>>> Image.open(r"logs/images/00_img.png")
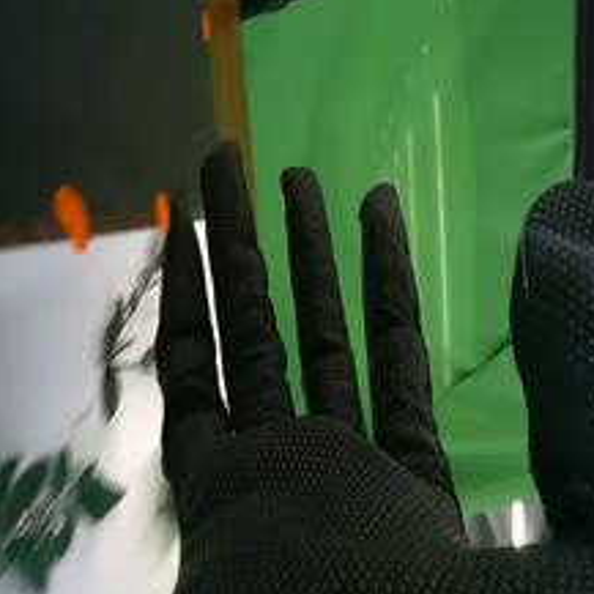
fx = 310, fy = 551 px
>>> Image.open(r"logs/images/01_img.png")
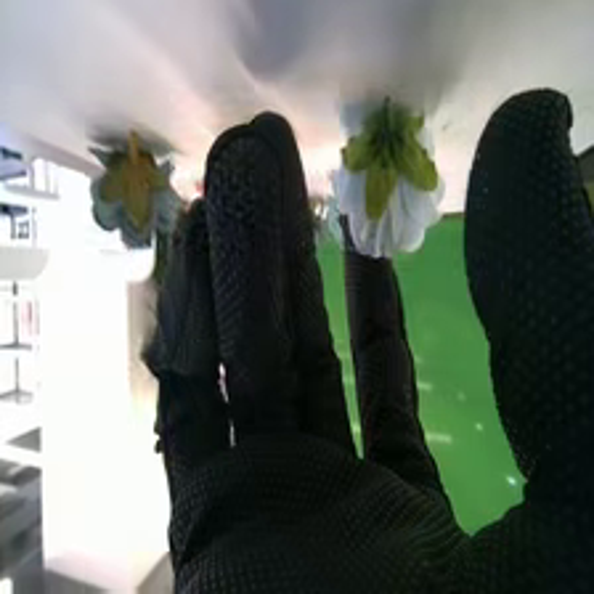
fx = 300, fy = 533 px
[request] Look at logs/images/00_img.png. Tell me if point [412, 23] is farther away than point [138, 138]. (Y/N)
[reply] Y.
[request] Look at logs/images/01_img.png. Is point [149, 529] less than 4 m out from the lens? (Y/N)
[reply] Y.
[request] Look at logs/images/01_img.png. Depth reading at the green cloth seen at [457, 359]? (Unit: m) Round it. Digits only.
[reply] 1.2
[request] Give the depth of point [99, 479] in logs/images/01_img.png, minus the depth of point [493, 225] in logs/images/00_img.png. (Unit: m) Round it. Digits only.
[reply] 1.4
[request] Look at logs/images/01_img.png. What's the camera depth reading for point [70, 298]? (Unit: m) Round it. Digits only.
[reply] 2.7
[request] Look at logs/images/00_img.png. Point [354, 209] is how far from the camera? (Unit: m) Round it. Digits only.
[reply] 1.3
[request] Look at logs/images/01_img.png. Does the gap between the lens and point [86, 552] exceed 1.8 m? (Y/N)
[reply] Y.
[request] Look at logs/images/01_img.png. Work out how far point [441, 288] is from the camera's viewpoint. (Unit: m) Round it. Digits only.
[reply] 1.2
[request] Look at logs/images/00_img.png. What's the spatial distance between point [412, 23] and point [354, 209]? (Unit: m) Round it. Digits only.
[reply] 0.5
